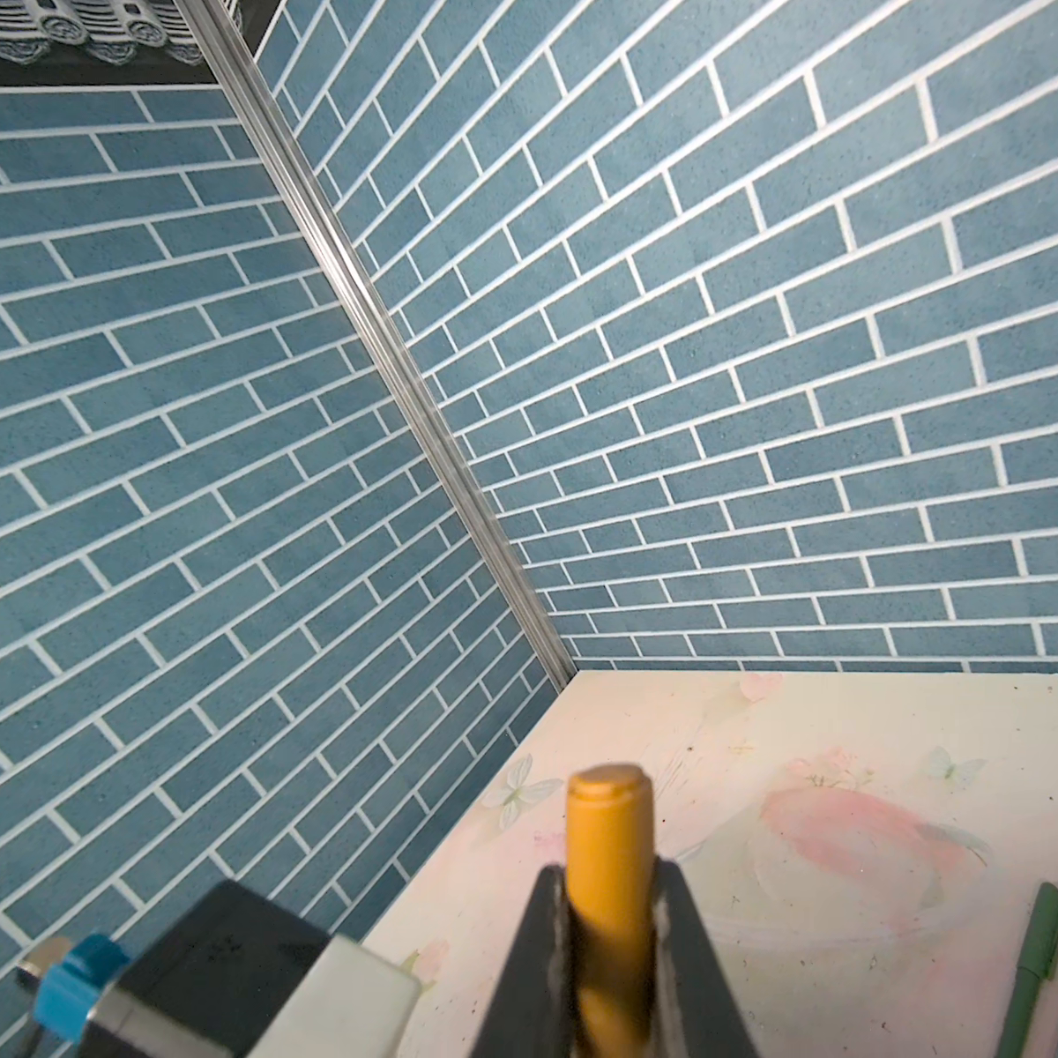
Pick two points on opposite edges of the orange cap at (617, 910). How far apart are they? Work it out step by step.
Real size ≈ 1.1 cm
Edges: (572, 910), (650, 911)
Size in the image = √((650 − 572)² + (911 − 910)²) = 78 px
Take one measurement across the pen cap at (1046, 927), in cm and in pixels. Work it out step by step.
Real size ≈ 5.1 cm
Edges: (1034, 972), (1057, 890)
Size in the image = √((1057 − 1034)² + (972 − 890)²) = 85 px
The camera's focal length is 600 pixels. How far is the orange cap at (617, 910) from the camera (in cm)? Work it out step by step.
Depth = focal length × real size ÷ size in the image = 600 × 1.1 ÷ 78 = 8.5 cm
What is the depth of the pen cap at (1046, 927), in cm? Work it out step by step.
Depth = focal length × real size ÷ size in the image = 600 × 5.1 ÷ 85 = 36.0 cm
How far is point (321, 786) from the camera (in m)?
0.68
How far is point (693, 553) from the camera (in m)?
0.70
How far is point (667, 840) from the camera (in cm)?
56.8
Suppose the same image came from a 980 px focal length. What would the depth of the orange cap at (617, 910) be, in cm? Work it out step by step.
Depth = focal length × real size ÷ size in the image = 980 × 1.1 ÷ 78 = 13.8 cm
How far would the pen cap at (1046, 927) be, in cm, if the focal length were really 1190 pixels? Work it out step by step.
Depth = focal length × real size ÷ size in the image = 1190 × 5.1 ÷ 85 = 71.4 cm
